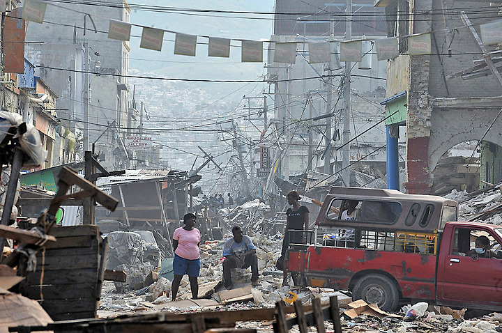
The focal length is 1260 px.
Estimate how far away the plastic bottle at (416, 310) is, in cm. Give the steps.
Edges: (404, 317), (428, 305)
Real size ~ 41.7 cm
Apparent size = sqrt((428 - 404)**2 + (317 - 305)**2) = 27 px
Depth = focal length * real size / apparent size = 1260 * 41.7 / 27 = 1946.0 cm
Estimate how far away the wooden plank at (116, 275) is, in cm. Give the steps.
Edges: (103, 275), (126, 277)
Real size ~ 23.8 cm
Apparent size = sqrt((126 - 103)**2 + (277 - 275)**2) = 23 px
Depth = focal length * real size / apparent size = 1260 * 23.8 / 23 = 1303.8 cm
